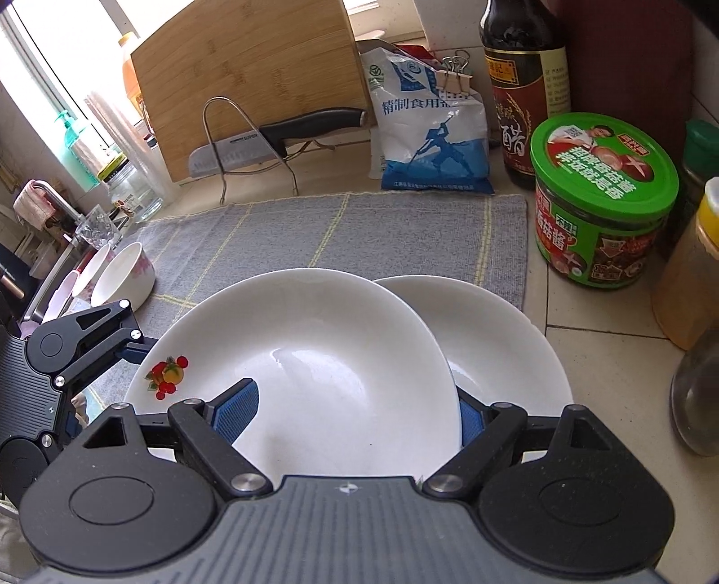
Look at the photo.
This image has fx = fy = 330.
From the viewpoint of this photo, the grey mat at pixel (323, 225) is 12.8 inches away.
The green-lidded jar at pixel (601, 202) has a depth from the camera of 5.2 inches.
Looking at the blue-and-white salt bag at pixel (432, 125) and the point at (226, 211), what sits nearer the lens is the blue-and-white salt bag at pixel (432, 125).
